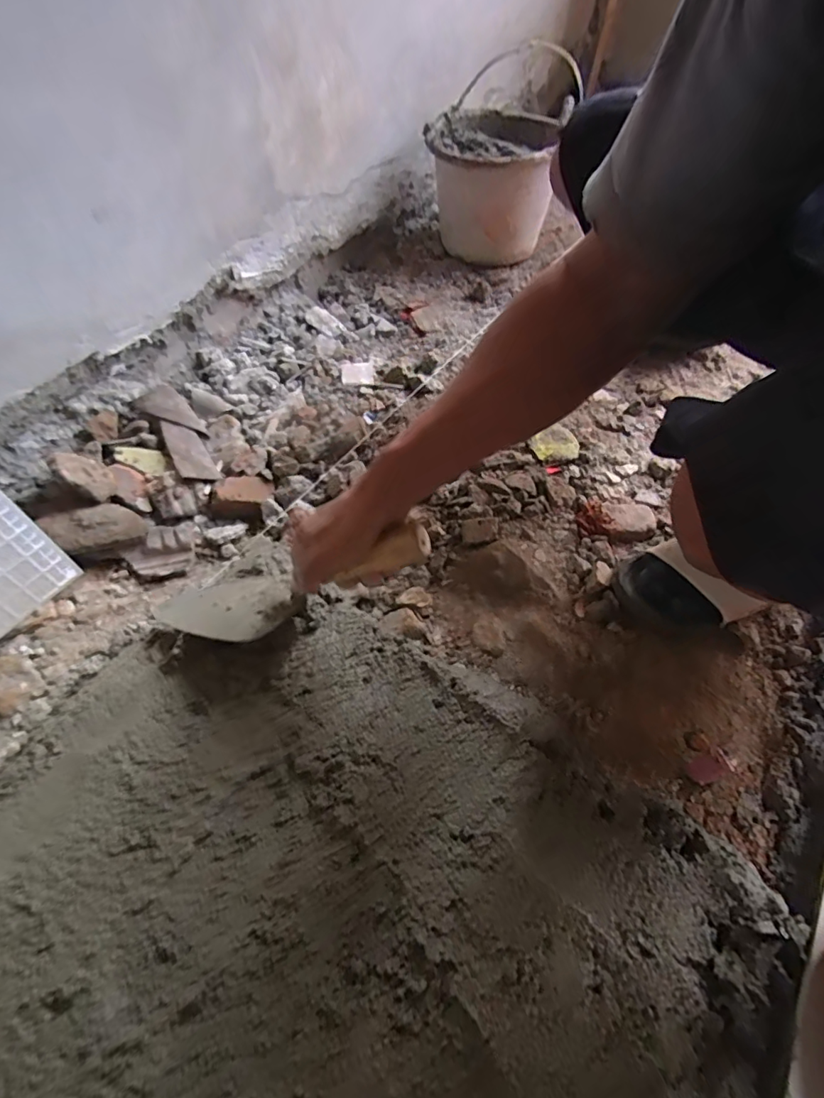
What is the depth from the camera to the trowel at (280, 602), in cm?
47.8
